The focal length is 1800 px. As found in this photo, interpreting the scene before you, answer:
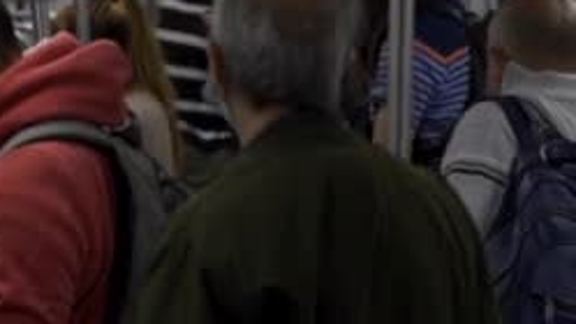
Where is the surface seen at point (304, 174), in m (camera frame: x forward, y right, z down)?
(2.64, 0.02, 0.02)

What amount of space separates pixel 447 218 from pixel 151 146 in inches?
93.3

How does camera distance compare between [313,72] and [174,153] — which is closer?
[313,72]

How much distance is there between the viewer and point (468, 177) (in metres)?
4.18

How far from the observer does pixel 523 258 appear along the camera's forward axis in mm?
3971

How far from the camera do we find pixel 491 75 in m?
4.71

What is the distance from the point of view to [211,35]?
282 centimetres

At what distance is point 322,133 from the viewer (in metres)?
2.69

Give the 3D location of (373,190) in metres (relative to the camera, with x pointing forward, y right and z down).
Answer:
(2.67, 0.13, 0.04)

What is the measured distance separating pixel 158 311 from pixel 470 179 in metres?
1.71

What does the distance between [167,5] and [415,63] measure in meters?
4.03

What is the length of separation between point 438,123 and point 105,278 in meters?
2.01

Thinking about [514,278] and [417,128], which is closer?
[514,278]

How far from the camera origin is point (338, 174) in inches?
104

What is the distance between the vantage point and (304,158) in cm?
265

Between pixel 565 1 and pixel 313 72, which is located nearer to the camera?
pixel 313 72

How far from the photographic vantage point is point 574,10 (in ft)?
14.4

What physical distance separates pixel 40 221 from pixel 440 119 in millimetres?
2149

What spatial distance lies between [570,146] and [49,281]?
5.12ft

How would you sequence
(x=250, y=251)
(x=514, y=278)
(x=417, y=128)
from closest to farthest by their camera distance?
(x=250, y=251) → (x=514, y=278) → (x=417, y=128)

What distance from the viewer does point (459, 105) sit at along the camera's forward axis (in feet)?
16.2

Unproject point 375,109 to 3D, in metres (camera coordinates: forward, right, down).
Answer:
(4.87, 0.24, -0.14)

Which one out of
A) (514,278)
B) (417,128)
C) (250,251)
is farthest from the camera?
(417,128)
